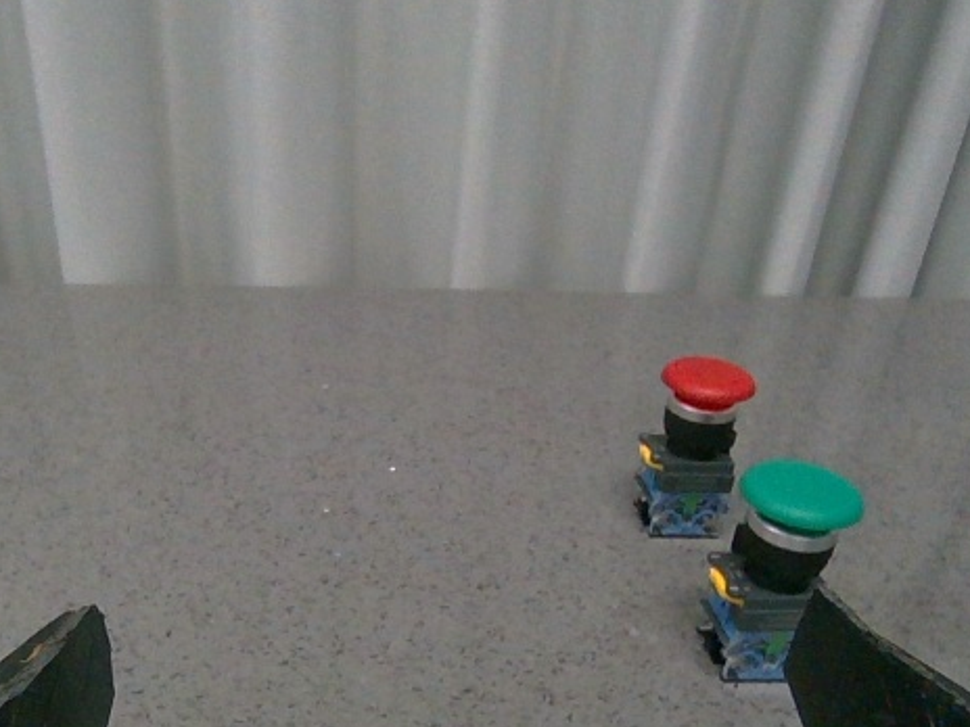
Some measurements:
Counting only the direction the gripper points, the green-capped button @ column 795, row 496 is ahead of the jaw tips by 15 cm.
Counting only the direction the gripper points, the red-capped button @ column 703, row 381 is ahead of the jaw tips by 24 cm.
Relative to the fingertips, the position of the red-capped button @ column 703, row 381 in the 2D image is higher.
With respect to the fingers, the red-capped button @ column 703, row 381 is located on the right.
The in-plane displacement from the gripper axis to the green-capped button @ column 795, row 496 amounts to 14 cm to the right and 8 cm down.
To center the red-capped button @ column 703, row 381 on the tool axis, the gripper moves 14 cm to the right and 8 cm down.
